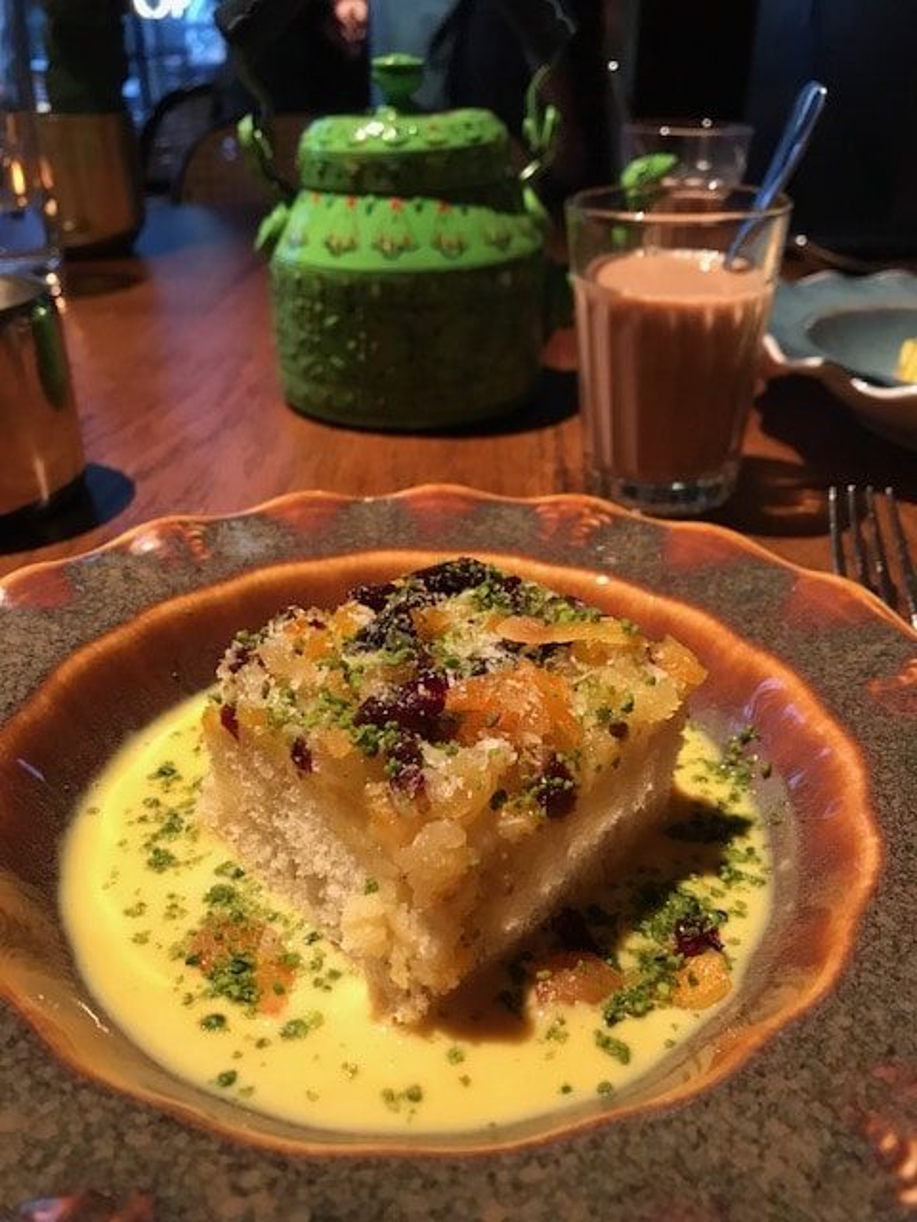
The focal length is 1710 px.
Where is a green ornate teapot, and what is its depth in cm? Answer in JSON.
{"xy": [409, 262], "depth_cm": 54.7}
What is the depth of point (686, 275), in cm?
51.9
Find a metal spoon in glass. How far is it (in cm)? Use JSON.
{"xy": [784, 157], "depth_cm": 52.5}
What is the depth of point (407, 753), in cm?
37.1
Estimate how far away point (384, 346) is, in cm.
56.0
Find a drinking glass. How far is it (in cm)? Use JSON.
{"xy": [671, 338], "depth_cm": 51.9}
